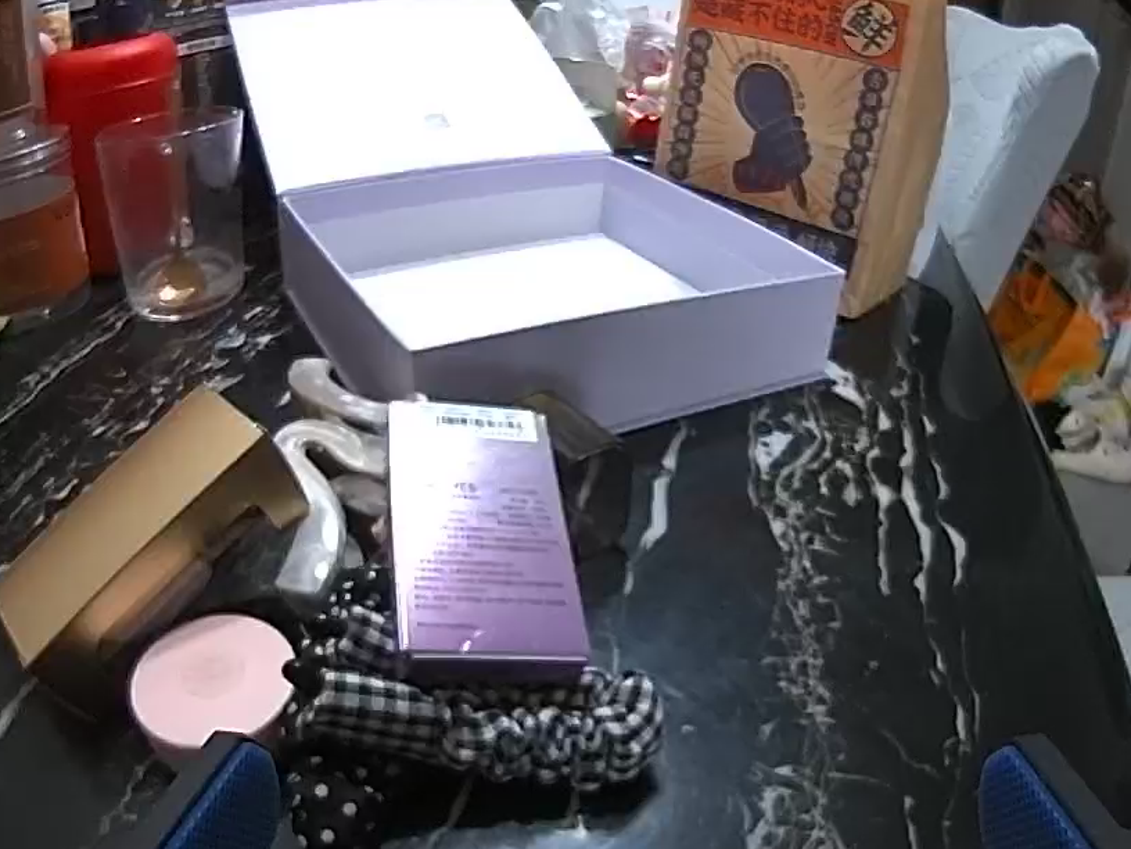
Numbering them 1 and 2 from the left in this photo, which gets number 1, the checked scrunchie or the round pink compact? the round pink compact
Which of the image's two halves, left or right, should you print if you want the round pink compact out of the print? right
